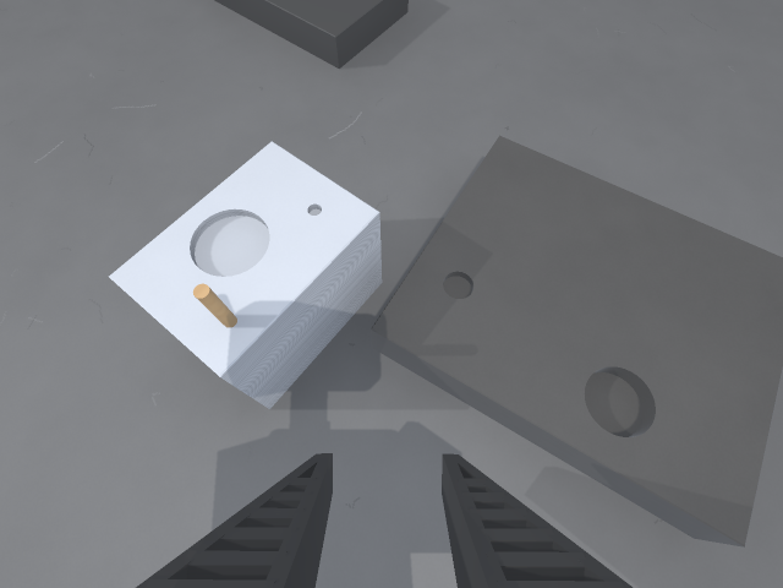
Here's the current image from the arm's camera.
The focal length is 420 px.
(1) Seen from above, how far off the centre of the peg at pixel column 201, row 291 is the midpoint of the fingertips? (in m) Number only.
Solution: 0.069
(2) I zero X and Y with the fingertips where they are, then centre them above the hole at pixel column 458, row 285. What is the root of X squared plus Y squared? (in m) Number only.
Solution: 0.081
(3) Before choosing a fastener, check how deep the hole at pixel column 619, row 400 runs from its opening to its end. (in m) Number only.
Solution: 0.009
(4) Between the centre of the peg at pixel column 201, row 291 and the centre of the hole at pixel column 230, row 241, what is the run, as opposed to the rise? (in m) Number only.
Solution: 0.031
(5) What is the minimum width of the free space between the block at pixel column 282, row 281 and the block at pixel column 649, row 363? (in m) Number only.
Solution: 0.014
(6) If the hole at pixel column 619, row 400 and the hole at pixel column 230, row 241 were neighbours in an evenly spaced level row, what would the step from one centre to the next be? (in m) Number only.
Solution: 0.154
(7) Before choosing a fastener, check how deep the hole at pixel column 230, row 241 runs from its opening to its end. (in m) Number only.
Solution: 0.004
